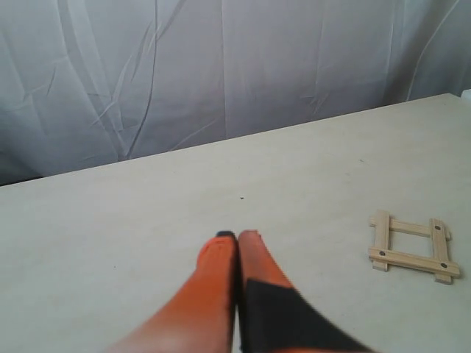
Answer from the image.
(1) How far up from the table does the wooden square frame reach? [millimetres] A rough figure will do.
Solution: Its top is 15 millimeters up.
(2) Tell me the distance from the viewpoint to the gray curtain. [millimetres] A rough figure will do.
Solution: Around 734 millimeters.
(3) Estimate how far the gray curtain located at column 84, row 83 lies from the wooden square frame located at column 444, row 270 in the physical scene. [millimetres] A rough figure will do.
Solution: That's roughly 694 millimeters.
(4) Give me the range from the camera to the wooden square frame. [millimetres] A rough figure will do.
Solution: The wooden square frame sits about 464 millimeters away.
